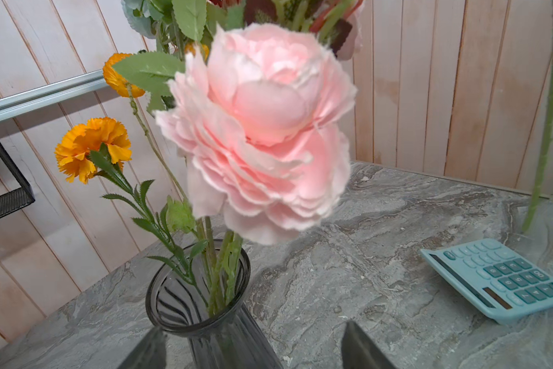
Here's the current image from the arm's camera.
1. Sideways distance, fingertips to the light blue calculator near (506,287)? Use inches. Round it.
Right 13 inches
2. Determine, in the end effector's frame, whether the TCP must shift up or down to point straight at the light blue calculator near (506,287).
Down
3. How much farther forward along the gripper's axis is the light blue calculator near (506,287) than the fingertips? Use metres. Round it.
0.20 metres
